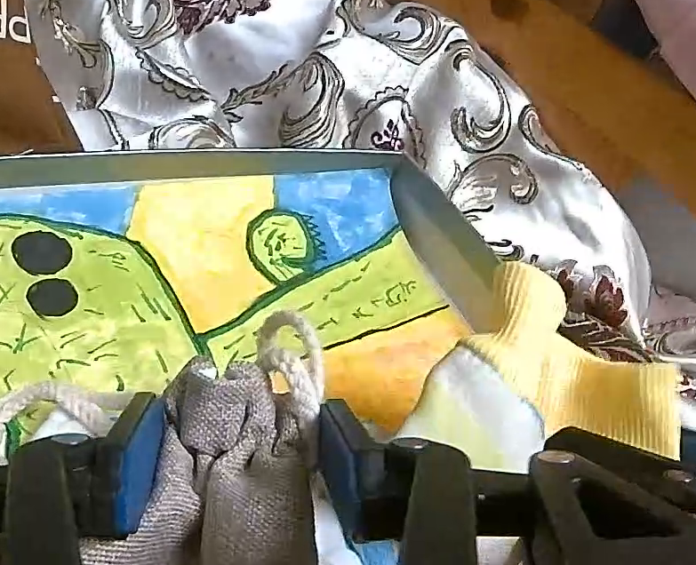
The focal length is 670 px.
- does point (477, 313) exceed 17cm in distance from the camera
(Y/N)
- Y
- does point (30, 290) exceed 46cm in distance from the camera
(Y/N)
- N
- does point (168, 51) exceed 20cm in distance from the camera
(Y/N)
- Y
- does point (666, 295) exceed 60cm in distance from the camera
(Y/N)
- N
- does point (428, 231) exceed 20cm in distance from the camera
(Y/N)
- Y
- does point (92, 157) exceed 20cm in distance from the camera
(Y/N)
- Y
